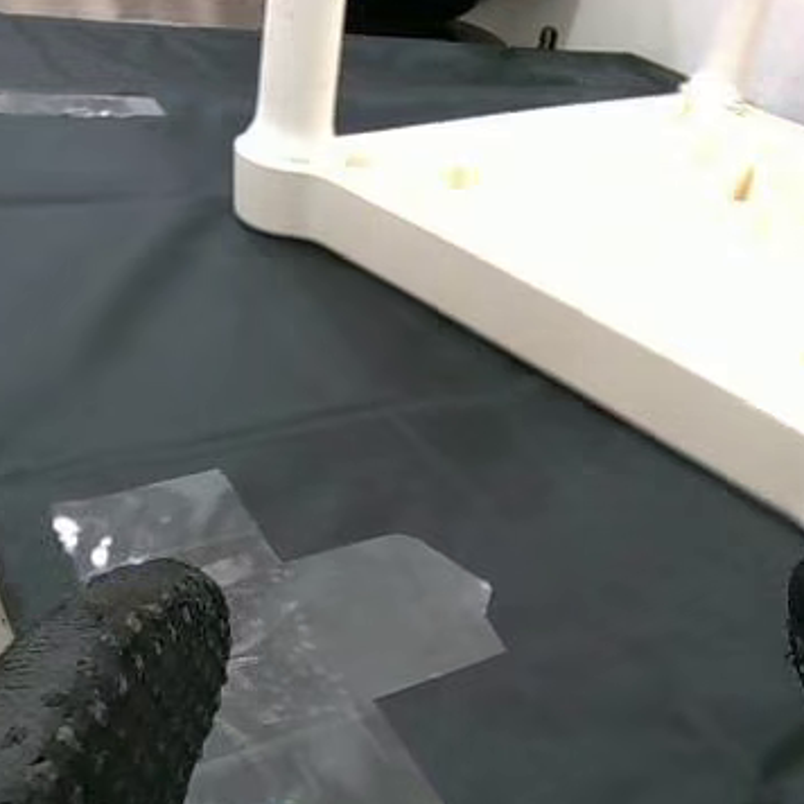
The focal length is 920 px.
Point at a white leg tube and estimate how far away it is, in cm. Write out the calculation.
Location: (290, 132)
Edge pixels: (263, 61), (337, 68)
Apparent size = sqrt((337 - 263)^2 + (68 - 61)^2) = 74 px
Real size: about 3.3 cm
Depth = focal length * real size / apparent size = 920 * 3.3 / 74 = 41.0 cm
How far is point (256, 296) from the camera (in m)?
0.38
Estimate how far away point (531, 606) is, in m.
0.26
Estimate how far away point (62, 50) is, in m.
0.60
